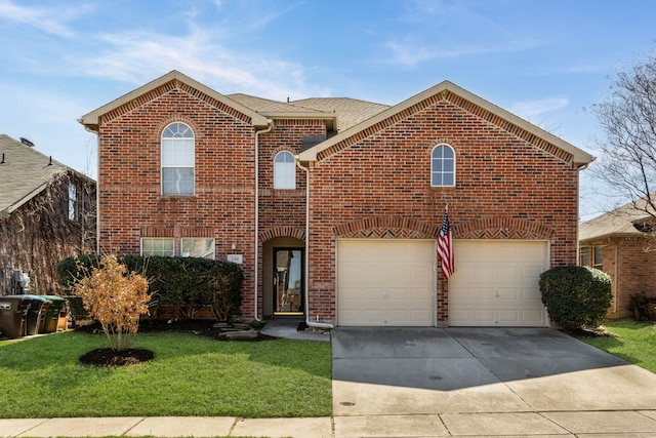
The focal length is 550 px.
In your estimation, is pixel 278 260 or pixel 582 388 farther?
pixel 278 260

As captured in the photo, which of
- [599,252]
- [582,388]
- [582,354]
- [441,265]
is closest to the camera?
[582,388]

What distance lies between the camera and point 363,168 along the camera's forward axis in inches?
538

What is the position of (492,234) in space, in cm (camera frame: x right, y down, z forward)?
(404, 38, 1352)

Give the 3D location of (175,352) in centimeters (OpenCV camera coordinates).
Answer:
(-281, 246, 1017)

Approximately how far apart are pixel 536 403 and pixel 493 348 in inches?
136

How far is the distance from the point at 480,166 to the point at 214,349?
25.4ft

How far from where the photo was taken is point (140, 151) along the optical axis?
14.6m

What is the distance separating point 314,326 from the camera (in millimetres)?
13406

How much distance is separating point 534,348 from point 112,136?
11.6m

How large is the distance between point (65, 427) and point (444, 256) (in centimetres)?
890

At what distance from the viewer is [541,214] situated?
1361cm

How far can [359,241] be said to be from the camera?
1366 centimetres

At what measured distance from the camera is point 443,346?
11.4 metres

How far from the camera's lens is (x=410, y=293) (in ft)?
44.7

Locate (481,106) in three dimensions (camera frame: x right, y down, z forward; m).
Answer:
(3.81, -2.81, 13.69)

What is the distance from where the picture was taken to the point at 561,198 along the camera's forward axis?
13.7 metres

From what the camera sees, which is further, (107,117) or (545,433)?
(107,117)

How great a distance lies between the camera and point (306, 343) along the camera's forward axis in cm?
1152

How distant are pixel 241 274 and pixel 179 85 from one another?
209 inches

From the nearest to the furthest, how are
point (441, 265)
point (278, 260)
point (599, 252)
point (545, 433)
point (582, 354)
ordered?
point (545, 433) < point (582, 354) < point (441, 265) < point (278, 260) < point (599, 252)

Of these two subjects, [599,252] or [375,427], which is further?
[599,252]

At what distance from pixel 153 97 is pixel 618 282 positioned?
15.8 meters
